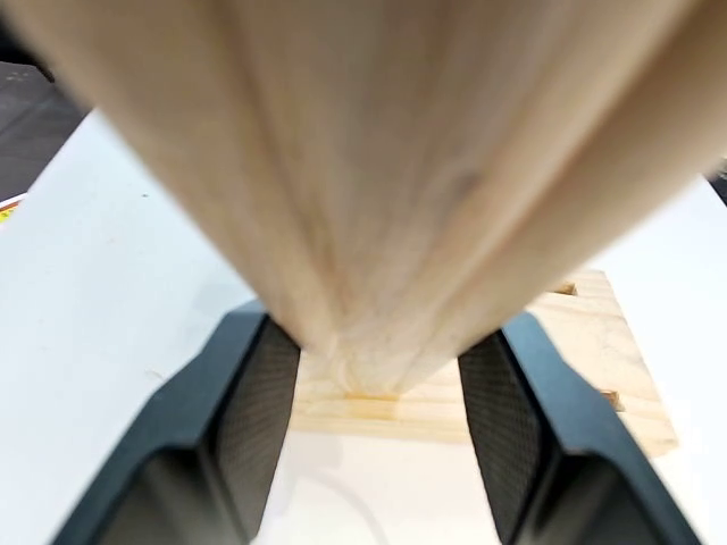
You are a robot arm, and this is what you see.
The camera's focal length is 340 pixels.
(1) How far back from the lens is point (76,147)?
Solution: 26.7 cm
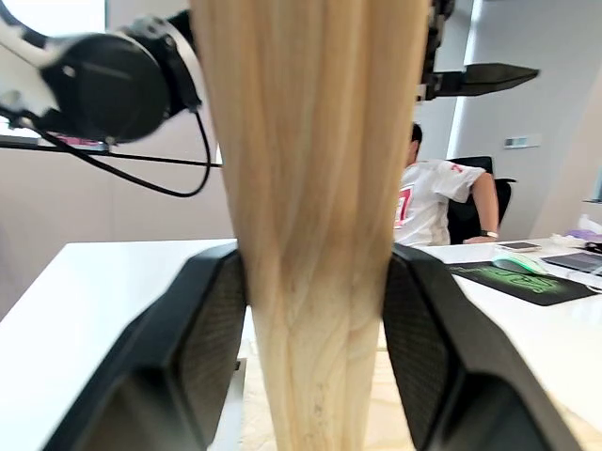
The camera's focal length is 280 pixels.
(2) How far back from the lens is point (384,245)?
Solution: 7.5 cm
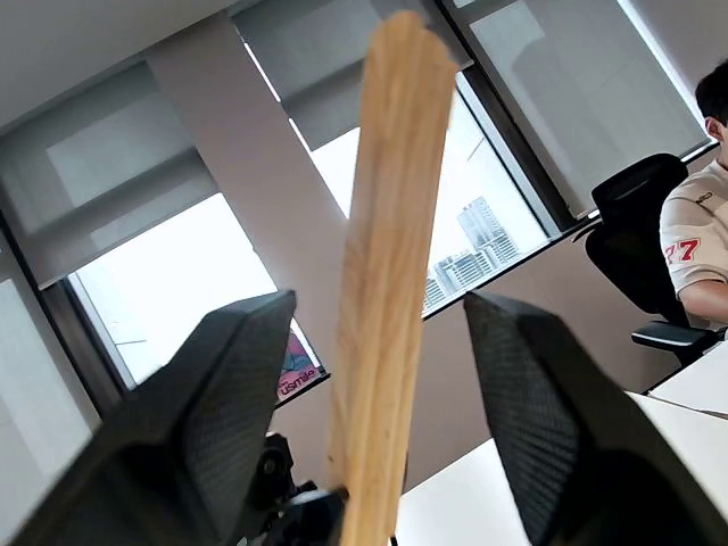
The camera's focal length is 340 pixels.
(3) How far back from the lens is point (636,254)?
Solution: 120.9 cm
